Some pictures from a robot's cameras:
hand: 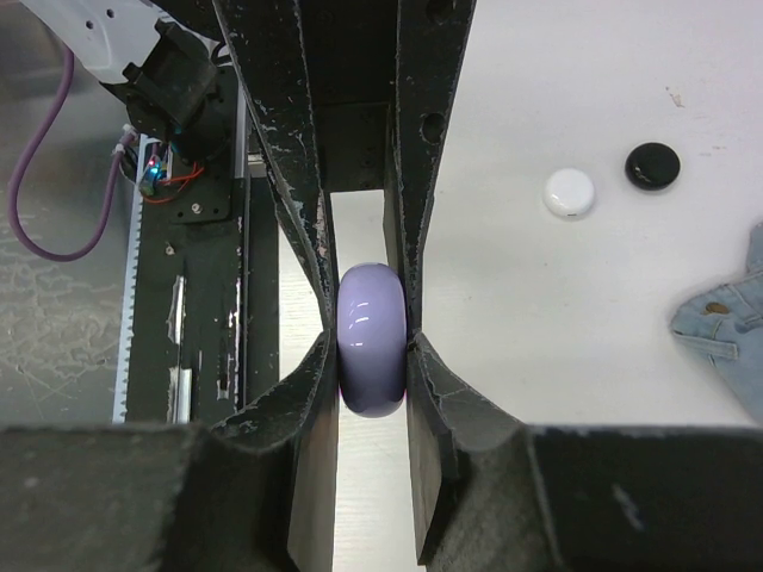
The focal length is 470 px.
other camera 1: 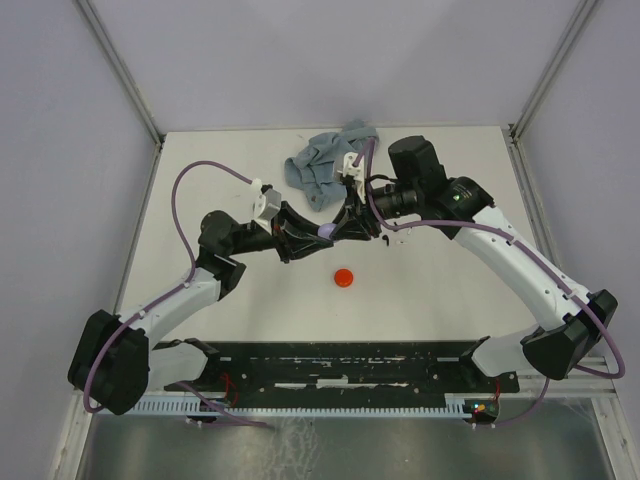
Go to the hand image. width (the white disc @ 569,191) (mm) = 47
